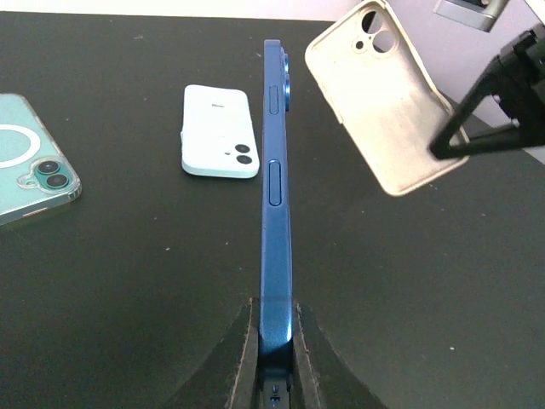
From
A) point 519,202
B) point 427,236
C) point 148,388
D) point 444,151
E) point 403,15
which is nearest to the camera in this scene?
point 148,388

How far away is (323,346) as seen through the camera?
0.070 m

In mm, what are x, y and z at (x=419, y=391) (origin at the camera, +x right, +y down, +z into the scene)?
(102, 130, 233)

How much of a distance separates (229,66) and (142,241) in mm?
322

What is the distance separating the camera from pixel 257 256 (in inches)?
10.82

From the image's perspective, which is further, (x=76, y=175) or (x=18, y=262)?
(x=76, y=175)

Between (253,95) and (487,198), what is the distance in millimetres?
328

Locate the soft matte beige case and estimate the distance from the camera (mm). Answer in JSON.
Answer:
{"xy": [383, 94], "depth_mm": 290}

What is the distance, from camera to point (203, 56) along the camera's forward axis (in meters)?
0.482

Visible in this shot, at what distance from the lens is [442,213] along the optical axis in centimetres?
37.4

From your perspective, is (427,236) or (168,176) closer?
(168,176)

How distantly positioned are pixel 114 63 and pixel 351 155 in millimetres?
315

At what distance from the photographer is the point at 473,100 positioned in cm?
23.6

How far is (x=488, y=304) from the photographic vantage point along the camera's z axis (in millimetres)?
302

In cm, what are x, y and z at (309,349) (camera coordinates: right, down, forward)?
(0.7, 2.9, 6.8)

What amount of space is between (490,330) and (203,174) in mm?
288

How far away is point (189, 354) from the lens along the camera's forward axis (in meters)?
0.212

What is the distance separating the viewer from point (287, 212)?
0.310 feet
